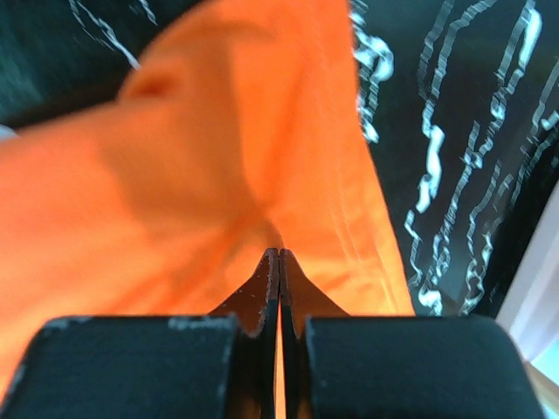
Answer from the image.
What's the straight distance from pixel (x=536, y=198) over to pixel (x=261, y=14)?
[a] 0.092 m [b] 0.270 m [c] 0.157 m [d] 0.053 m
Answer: b
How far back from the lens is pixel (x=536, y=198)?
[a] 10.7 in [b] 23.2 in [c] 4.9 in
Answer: a
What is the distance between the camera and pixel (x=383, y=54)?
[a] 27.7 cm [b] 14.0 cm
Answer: b
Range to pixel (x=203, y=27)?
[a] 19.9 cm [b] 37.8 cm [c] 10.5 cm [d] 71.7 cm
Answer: c
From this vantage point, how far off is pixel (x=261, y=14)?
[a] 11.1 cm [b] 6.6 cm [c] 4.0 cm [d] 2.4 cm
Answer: a
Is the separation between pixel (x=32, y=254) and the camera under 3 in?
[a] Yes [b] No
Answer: b
